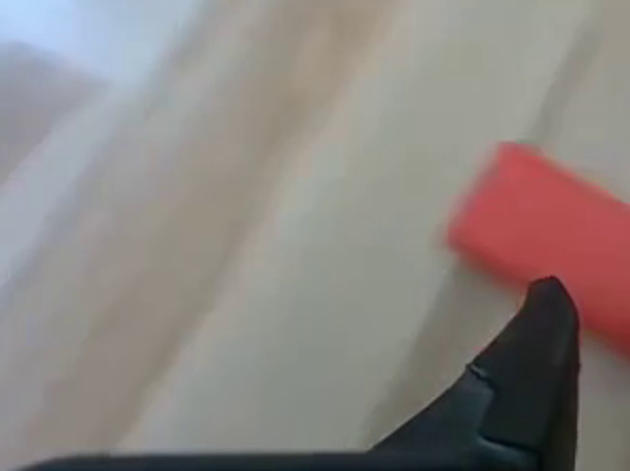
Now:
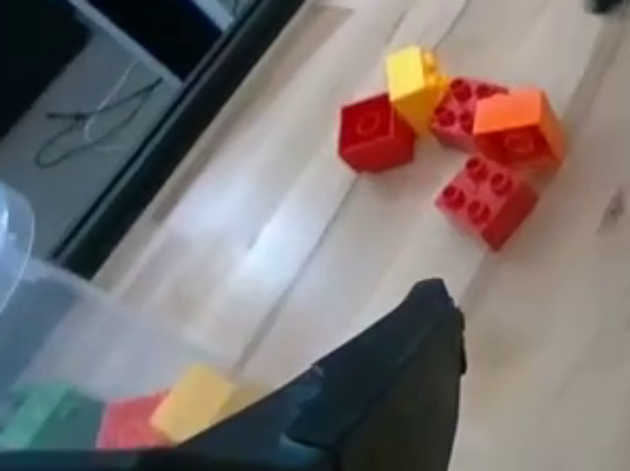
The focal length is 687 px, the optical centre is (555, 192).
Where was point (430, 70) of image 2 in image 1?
out of view
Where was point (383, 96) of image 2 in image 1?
out of view
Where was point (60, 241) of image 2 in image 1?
out of view
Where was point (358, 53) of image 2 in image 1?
out of view
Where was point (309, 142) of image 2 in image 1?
out of view
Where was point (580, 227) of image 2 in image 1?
out of view
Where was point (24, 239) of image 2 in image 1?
out of view
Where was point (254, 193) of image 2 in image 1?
out of view
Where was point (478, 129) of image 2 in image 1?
out of view
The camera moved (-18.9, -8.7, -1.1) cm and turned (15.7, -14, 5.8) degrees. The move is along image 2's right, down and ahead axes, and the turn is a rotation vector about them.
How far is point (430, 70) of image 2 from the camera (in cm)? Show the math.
Match in image 1: out of view, so can't triangulate
Estimated depth: about 34.8 cm
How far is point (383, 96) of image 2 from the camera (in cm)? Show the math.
Match in image 1: out of view, so can't triangulate
Estimated depth: about 35.2 cm
